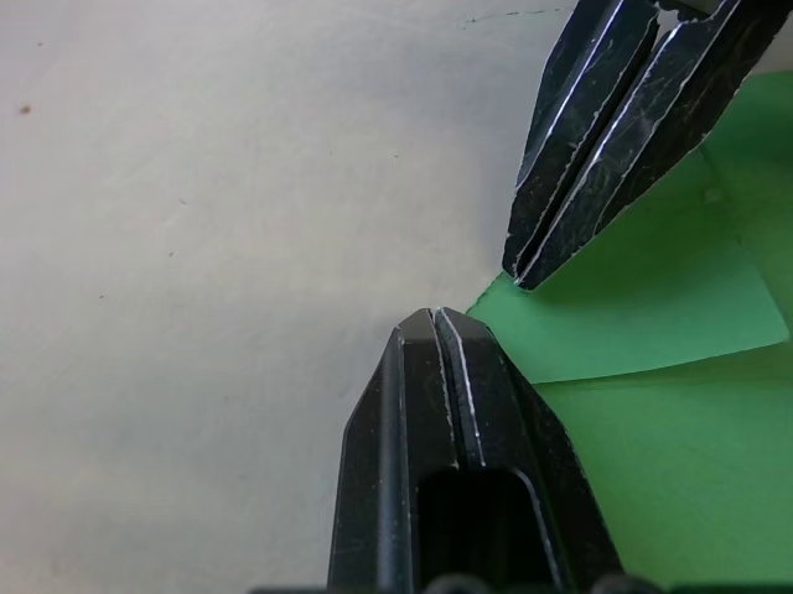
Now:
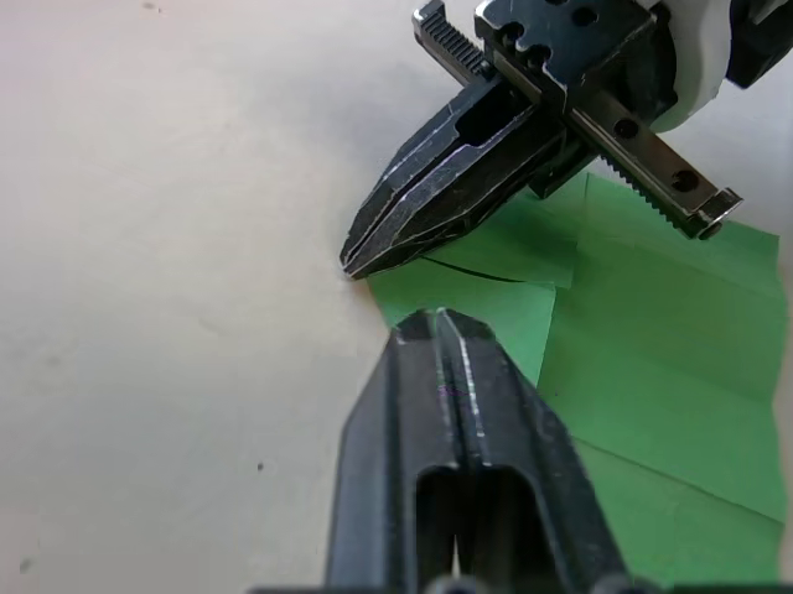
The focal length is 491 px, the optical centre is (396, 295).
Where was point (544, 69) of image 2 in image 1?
out of view
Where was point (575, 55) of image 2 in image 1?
out of view
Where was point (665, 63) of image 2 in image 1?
out of view
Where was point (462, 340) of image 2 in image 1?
on the gripper
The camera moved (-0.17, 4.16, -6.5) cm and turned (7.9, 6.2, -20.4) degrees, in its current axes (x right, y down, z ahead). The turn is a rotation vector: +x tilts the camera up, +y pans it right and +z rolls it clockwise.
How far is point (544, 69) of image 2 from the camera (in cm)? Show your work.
Match in image 1: out of view, so can't triangulate
Depth: about 12.2 cm
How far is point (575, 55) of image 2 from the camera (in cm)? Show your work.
Match in image 1: out of view, so can't triangulate
Depth: about 12.0 cm
